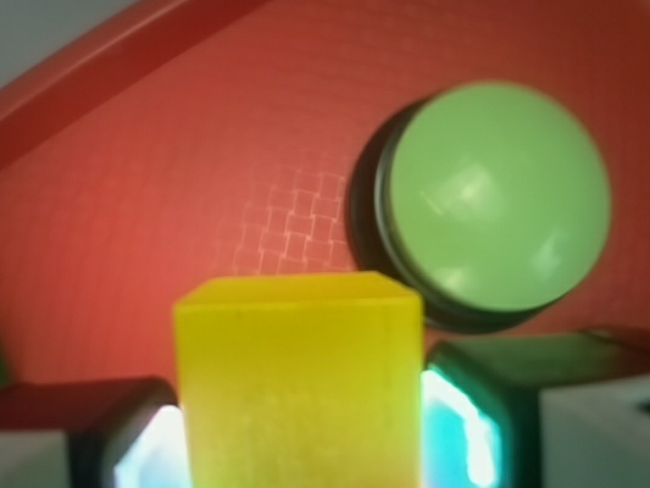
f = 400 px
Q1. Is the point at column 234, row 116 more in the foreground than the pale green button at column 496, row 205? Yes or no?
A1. No.

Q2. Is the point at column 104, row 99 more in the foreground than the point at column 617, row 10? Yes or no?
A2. Yes.

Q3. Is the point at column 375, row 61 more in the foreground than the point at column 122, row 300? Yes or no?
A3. No.

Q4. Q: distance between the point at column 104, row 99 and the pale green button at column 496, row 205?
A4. 14.5 cm.

